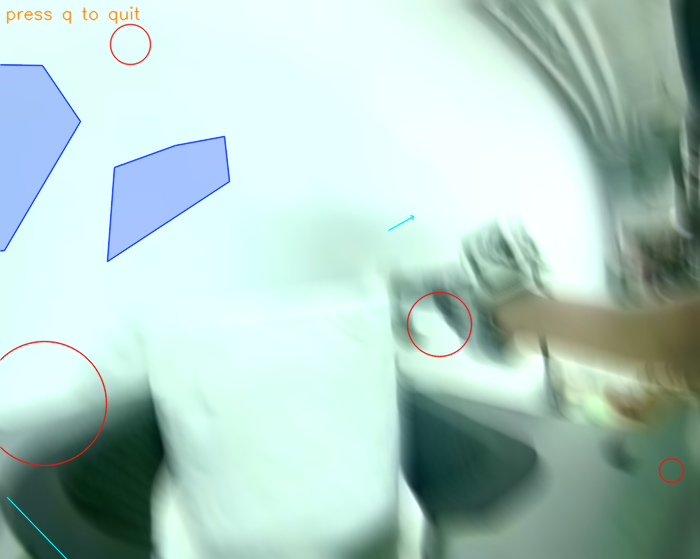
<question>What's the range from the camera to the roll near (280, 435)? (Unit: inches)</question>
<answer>about 2.9 inches</answer>
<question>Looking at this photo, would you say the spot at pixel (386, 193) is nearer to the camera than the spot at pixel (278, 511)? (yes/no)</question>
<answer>no</answer>
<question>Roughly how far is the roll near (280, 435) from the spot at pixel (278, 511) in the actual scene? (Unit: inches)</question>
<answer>about 1.1 inches</answer>
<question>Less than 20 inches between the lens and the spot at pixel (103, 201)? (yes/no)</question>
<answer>yes</answer>
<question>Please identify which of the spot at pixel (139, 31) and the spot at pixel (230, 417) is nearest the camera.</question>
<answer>the spot at pixel (230, 417)</answer>
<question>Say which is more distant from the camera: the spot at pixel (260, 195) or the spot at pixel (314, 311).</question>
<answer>the spot at pixel (260, 195)</answer>
